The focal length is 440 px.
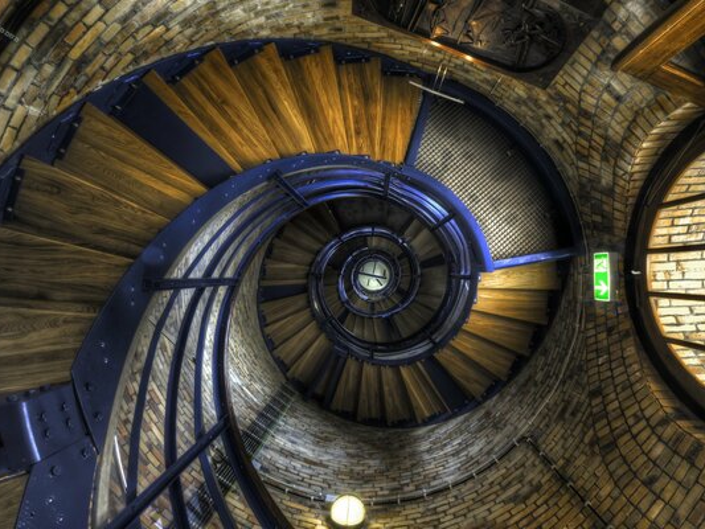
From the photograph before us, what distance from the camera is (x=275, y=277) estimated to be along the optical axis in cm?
740

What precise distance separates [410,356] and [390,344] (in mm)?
1056

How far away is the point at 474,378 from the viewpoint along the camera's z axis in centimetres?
619

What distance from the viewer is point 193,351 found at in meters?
4.22

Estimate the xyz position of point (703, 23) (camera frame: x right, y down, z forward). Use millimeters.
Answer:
(1838, -1265, 2249)

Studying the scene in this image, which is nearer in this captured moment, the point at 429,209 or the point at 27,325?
the point at 27,325

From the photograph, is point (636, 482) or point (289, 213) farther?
point (289, 213)

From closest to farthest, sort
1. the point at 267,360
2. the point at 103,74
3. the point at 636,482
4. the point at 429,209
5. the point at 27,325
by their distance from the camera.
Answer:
the point at 27,325
the point at 103,74
the point at 636,482
the point at 429,209
the point at 267,360

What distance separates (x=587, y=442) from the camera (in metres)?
4.04

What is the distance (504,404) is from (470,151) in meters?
3.19

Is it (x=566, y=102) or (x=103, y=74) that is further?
(x=566, y=102)

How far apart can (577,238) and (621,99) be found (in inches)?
69.8

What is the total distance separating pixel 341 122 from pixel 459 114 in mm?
1462

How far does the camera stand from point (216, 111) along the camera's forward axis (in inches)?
127

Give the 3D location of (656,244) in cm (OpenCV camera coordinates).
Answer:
(256, -17, 362)

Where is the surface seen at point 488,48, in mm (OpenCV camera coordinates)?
(1100, -1743, 3499)

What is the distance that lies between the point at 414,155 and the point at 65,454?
12.7 ft

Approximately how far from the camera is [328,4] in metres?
3.57

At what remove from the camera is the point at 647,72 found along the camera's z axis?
8.68ft

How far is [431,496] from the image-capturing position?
4.93 metres

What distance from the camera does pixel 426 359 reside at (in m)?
6.73

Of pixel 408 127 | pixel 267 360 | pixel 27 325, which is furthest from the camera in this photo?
pixel 267 360

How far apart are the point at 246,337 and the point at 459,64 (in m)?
4.49
